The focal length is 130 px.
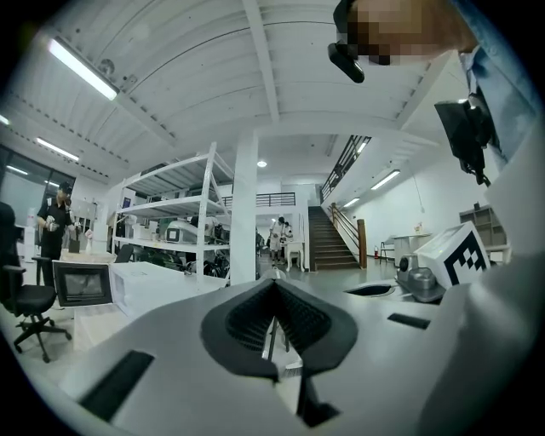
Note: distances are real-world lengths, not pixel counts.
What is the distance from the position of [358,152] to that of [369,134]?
5.246 feet

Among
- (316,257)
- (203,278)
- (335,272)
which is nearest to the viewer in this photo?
(203,278)

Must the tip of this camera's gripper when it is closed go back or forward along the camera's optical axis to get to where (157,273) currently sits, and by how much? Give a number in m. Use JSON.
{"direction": "forward", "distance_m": 0.367}

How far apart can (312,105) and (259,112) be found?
29.72 inches

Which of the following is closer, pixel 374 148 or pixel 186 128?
pixel 186 128

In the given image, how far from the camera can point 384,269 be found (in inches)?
89.15

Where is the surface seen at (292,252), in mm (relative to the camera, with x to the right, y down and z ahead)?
(558, 941, 3466)

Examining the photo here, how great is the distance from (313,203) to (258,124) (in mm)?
5251

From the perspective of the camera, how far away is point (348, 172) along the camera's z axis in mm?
3220

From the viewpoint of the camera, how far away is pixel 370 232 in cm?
388.4

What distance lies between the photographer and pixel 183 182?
1.56 metres

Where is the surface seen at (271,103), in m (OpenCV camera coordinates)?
(-0.013, -1.393, 1.249)

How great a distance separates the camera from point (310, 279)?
89.96 inches

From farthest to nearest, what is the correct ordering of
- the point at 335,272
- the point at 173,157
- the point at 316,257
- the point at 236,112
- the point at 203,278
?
the point at 316,257, the point at 335,272, the point at 173,157, the point at 236,112, the point at 203,278

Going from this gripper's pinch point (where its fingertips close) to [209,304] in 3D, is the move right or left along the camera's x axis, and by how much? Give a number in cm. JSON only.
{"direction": "left", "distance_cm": 4.7}

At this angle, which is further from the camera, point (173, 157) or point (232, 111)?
point (173, 157)

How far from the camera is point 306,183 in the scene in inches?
249.61

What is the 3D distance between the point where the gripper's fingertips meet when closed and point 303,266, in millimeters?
3252

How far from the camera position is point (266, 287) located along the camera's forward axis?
97 mm

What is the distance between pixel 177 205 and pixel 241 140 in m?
1.15

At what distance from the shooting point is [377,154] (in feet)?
7.49

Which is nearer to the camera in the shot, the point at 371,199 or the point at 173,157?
the point at 173,157

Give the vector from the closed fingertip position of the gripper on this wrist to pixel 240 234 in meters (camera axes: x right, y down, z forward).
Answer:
(-0.346, 0.119, 1.234)

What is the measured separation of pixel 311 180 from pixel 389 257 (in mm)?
4778

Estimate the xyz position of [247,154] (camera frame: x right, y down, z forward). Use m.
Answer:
(-0.314, -0.809, 1.510)

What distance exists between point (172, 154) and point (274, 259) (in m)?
3.85

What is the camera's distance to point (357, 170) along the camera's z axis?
3065 millimetres
